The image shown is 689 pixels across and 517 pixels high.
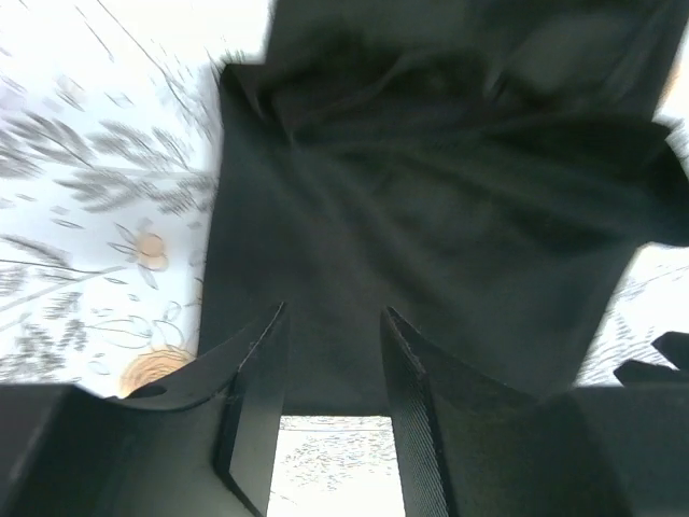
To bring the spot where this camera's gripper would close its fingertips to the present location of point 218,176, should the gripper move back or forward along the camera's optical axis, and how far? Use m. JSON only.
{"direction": "forward", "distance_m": 0.037}

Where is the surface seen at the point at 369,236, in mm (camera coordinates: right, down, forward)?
(17, -13, 213)

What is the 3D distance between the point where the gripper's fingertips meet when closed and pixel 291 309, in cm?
6.8

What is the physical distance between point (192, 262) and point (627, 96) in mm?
237

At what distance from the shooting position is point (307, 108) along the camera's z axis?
0.184m

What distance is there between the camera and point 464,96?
0.197 metres

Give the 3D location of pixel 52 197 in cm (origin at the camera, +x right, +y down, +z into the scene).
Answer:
(-11.6, -2.7, 17.1)

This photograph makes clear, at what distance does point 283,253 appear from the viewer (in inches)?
8.04

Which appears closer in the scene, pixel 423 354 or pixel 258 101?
pixel 423 354

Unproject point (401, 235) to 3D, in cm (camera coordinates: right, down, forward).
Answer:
(3.3, -1.4, 21.6)

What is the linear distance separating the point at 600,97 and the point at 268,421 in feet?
0.731

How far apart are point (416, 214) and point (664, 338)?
0.137 meters

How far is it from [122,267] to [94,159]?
0.047 meters

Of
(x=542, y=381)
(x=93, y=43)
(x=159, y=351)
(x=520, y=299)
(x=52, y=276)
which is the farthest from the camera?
(x=542, y=381)

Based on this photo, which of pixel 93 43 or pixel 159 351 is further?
pixel 159 351

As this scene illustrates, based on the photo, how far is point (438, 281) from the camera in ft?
0.740

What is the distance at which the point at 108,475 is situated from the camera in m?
0.040

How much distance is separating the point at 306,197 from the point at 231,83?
0.191 feet

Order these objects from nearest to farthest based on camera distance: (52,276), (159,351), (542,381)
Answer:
1. (52,276)
2. (159,351)
3. (542,381)

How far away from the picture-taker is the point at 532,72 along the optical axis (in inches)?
7.89

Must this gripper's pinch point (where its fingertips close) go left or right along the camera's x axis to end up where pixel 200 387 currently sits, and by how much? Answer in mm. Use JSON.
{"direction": "left", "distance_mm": 23}

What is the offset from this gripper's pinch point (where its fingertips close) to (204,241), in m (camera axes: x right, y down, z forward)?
(-0.059, -0.027, 0.044)

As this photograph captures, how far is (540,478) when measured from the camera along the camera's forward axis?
38 millimetres

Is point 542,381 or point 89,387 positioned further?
point 542,381

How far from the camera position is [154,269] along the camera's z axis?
7.52 inches

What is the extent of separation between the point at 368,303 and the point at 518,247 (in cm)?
8.7

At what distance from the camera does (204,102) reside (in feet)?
0.578
